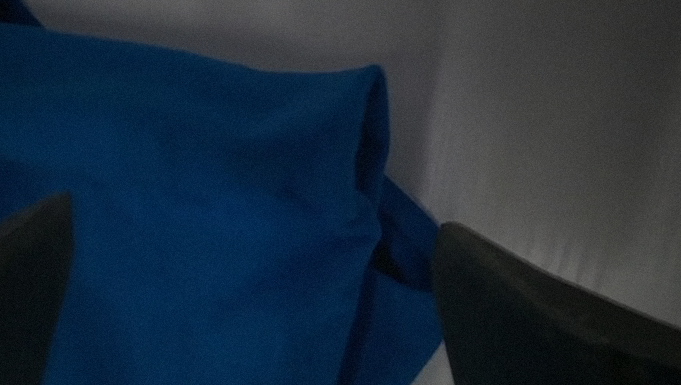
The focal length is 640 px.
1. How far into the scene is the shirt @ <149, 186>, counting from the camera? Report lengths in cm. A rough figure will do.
19 centimeters
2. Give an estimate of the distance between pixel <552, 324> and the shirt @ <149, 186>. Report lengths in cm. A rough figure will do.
13 centimeters
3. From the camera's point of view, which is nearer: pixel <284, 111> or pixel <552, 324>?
Pixel <552, 324>
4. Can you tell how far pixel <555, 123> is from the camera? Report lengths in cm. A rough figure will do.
18 centimeters
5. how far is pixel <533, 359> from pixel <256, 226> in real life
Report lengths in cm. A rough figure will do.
10 centimeters
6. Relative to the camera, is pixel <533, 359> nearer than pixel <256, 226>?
Yep
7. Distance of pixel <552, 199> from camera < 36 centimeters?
Yep
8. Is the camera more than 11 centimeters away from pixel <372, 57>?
Yep
